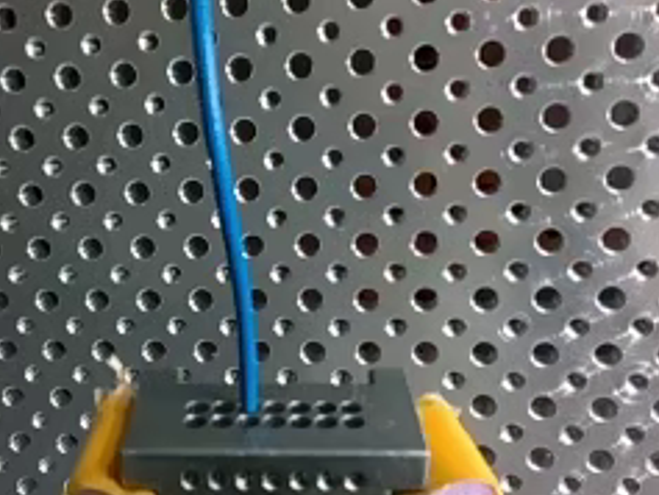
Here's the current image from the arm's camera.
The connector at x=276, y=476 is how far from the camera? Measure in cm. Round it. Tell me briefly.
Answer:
The camera is separated from the connector at x=276, y=476 by 11cm.
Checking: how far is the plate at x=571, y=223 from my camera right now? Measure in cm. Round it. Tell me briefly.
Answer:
The z-distance from the camera to the plate at x=571, y=223 is 28cm.
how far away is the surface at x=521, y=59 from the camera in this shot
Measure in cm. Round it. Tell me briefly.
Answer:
From the lens, the surface at x=521, y=59 is about 27cm away.
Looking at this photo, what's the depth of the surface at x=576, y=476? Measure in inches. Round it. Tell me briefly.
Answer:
Along the camera's viewing axis, the surface at x=576, y=476 is 12in out.
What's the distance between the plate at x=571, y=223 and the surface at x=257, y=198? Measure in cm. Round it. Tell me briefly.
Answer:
The straight-line distance between the plate at x=571, y=223 and the surface at x=257, y=198 is 10cm.
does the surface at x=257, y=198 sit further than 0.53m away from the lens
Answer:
nope
